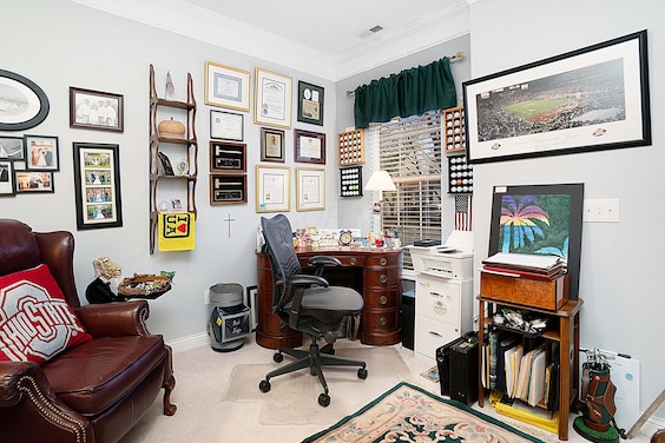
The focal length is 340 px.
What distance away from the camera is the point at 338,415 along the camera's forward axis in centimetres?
201

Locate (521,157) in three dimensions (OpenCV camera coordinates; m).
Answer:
(1.22, -0.42, 2.21)

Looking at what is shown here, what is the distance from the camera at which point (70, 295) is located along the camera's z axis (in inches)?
81.4

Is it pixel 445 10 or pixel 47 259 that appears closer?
pixel 47 259

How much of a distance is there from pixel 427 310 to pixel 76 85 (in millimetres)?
3019

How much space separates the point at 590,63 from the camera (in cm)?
191

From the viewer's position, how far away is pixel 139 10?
265cm

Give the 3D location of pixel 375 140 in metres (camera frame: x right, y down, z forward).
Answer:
(0.46, -0.87, 3.67)

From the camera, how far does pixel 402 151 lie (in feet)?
11.3

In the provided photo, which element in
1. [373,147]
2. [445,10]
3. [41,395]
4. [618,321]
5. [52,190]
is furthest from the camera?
[373,147]

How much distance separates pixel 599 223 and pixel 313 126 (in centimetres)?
275

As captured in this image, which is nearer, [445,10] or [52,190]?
[52,190]

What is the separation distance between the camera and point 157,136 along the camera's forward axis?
264 cm

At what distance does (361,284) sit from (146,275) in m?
1.80

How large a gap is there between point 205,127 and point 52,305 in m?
1.78

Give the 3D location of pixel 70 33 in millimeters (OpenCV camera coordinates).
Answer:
(-1814, -1302, 2381)

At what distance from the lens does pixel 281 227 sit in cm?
254

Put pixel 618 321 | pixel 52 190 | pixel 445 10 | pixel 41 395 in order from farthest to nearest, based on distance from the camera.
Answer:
pixel 445 10 > pixel 52 190 > pixel 618 321 > pixel 41 395

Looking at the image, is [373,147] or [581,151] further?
[373,147]

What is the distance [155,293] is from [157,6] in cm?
223

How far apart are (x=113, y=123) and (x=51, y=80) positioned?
42 centimetres

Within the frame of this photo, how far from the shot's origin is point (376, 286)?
2.96 m

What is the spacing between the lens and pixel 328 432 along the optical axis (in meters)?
1.85
